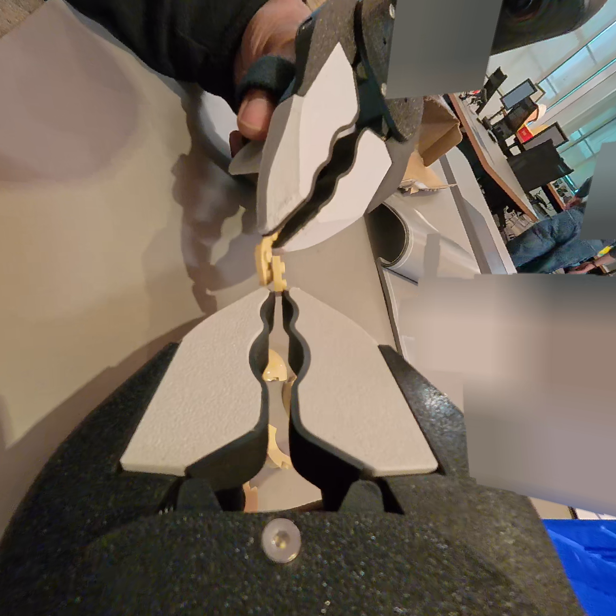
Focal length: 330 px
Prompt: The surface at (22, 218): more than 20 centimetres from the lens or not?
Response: Nope

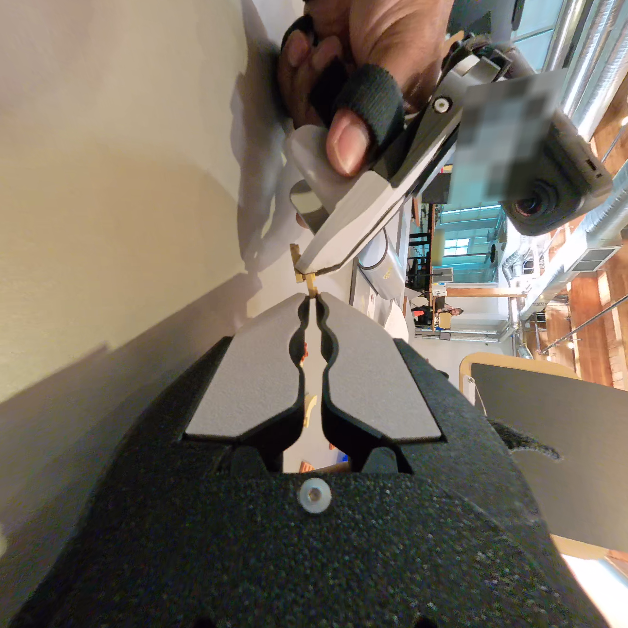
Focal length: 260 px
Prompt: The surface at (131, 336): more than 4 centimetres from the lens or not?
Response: Yep

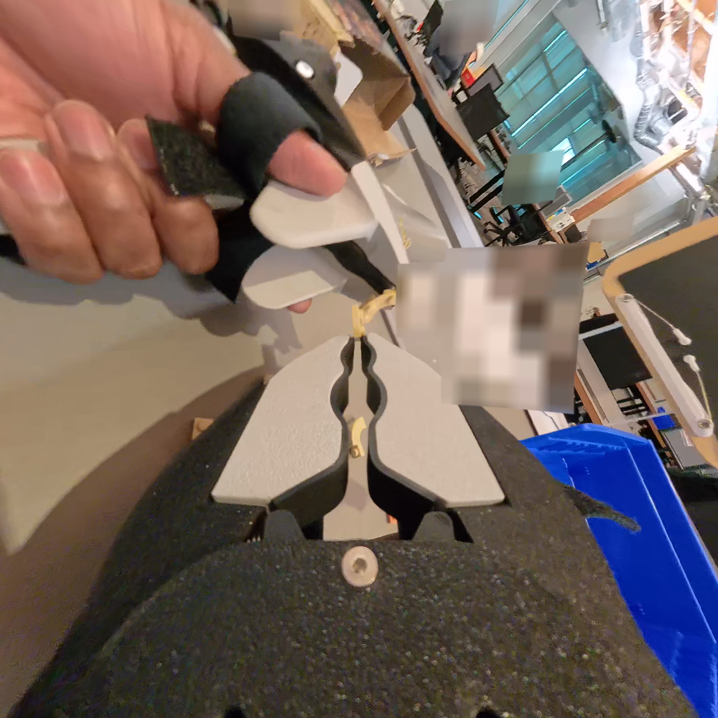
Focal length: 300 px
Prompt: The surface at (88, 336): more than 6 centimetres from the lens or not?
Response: Yep

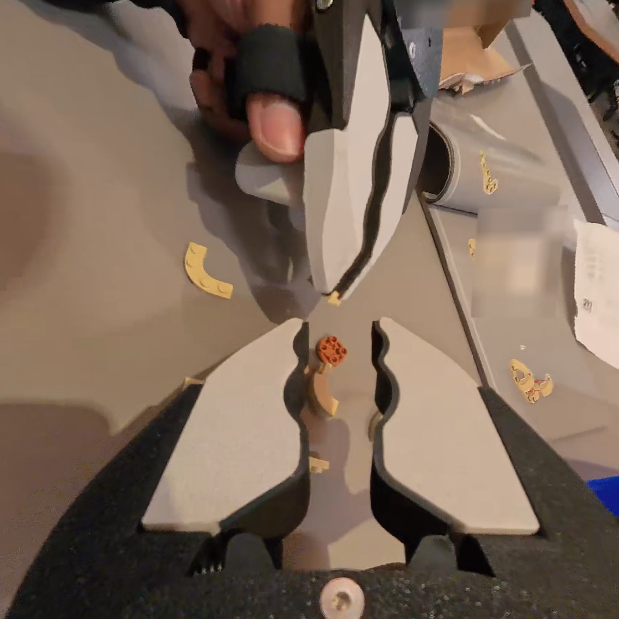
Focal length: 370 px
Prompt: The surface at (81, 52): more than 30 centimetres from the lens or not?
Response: Nope

